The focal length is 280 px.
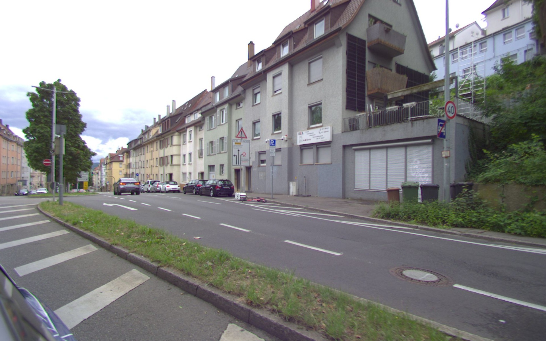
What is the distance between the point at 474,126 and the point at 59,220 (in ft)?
55.8

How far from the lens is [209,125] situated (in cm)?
3455

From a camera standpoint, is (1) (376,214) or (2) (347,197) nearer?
(1) (376,214)

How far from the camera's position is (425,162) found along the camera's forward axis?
1300cm

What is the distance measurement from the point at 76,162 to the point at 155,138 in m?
21.6

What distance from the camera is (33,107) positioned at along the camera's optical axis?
29.2 meters

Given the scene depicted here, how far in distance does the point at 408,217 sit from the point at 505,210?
2443 mm

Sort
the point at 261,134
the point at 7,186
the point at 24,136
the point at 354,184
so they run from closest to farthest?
the point at 354,184, the point at 261,134, the point at 24,136, the point at 7,186

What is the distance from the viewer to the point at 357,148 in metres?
16.0

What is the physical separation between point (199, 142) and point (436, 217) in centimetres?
3254

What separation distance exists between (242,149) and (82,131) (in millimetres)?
23310

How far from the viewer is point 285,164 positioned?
20.8 metres

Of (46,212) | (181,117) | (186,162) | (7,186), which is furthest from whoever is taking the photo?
(7,186)

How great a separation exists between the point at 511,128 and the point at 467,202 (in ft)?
20.0

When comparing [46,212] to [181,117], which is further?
[181,117]

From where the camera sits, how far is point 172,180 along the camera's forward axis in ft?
145

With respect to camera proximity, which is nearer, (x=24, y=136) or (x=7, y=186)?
(x=24, y=136)

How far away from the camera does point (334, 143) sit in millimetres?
17387

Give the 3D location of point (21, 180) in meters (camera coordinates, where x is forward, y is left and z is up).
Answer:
(77.56, 67.56, -3.02)

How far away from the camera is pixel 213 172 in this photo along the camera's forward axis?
33787 mm

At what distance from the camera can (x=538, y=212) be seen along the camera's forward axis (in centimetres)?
719

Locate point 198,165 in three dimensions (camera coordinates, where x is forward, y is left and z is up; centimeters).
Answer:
(3734, 926, 47)

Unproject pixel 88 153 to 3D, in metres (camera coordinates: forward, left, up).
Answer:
(37.55, 23.88, 2.01)
